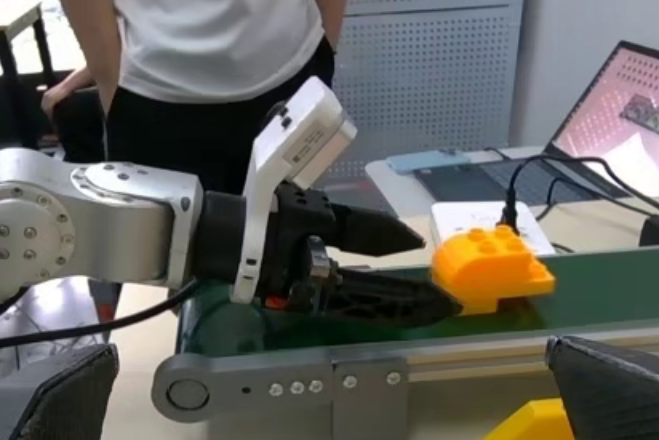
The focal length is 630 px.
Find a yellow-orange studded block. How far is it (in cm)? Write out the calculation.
Pixel: (487, 268)
Edge pixels: (477, 229), (500, 299)
Span in pixels = √((500 - 477)² + (299 - 229)²) = 74 px
True span ≈ 4.1 cm
Distance = focal length × true span / span in pixels = 630 × 4.1 / 74 = 34.9 cm
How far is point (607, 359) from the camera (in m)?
0.087
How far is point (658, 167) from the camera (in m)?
0.954
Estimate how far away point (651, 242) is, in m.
0.563
